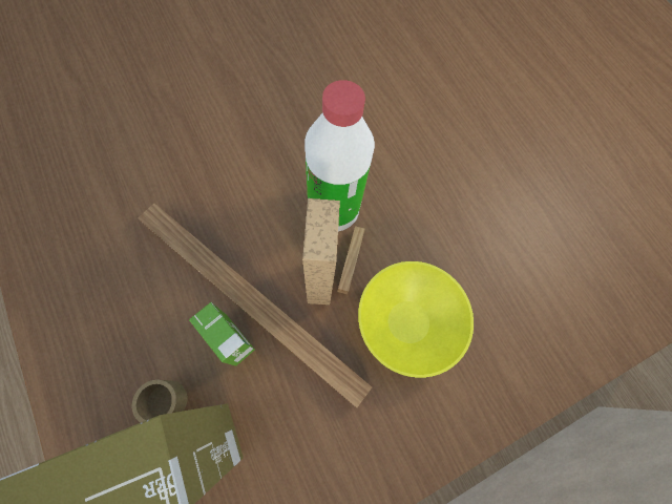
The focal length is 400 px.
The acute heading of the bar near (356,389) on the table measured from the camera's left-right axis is 39°.
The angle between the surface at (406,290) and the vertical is 49°.
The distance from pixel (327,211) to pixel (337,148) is 55 mm.
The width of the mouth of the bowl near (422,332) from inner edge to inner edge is 105 mm.
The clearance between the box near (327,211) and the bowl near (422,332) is 28 mm.
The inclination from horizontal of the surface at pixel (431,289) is 43°.
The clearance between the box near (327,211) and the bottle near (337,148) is 36 mm.
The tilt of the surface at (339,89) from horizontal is 0°.
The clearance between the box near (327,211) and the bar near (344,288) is 7 mm.
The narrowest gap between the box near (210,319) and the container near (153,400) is 49 mm.
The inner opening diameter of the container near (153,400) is 30 mm.
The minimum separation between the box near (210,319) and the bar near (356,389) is 14 mm.
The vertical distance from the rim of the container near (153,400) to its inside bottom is 25 mm.
